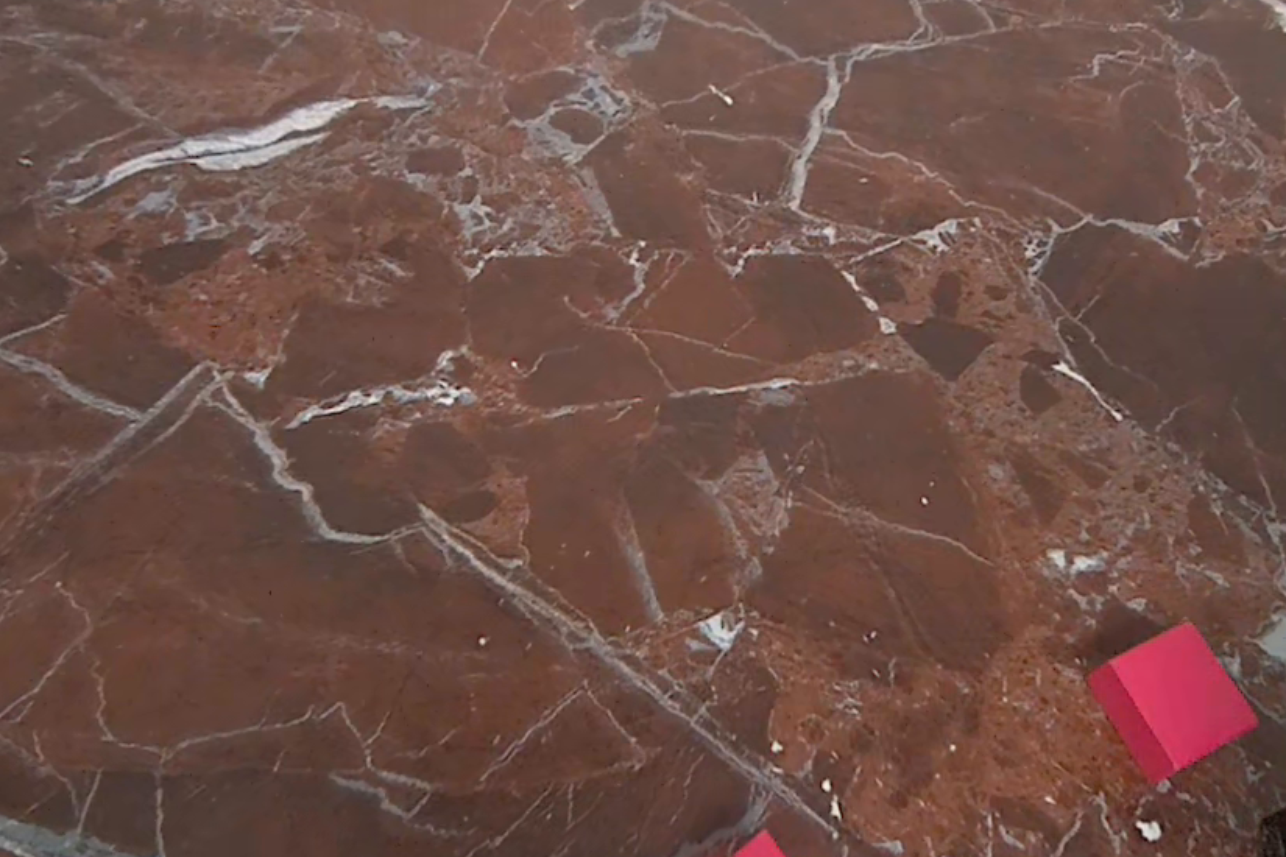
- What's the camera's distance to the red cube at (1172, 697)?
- ~285 millimeters
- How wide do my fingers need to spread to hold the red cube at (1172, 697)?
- ~35 millimeters
